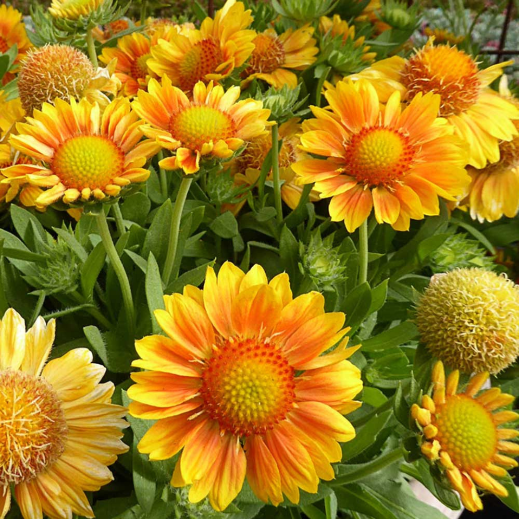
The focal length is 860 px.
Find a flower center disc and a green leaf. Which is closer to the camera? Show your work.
Flower center disc: pixel (248, 387), depth ≈ 27.9 cm
Green leaf: pixel (154, 290), depth ≈ 32.1 cm
Compare the depths: 27.9 < 32.1
Closer: flower center disc
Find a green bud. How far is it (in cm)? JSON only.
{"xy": [460, 255], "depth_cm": 42.8}
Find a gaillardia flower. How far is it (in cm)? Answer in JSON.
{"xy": [246, 387], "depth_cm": 27.9}
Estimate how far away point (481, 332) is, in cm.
31.9
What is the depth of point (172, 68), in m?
0.411
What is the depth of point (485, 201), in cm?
43.0
